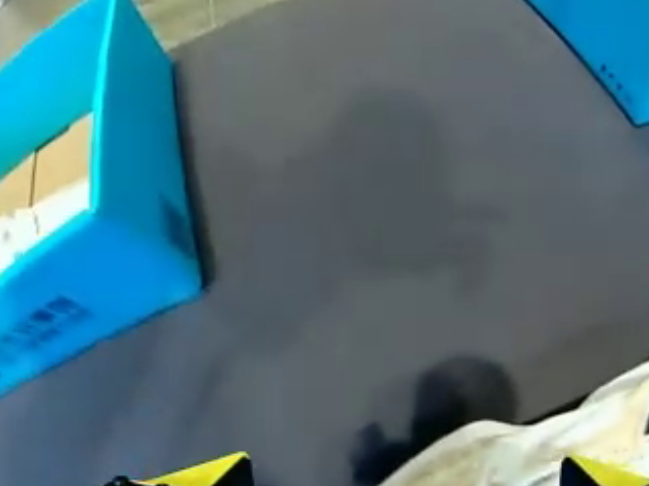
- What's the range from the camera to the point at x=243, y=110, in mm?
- 406 mm
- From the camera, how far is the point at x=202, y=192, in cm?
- 37.7 cm
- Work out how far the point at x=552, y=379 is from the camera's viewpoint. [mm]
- 255 mm
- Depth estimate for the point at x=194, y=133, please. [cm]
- 40.9 cm
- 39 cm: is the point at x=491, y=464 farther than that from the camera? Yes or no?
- No
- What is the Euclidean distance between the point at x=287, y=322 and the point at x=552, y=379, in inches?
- 7.7 in
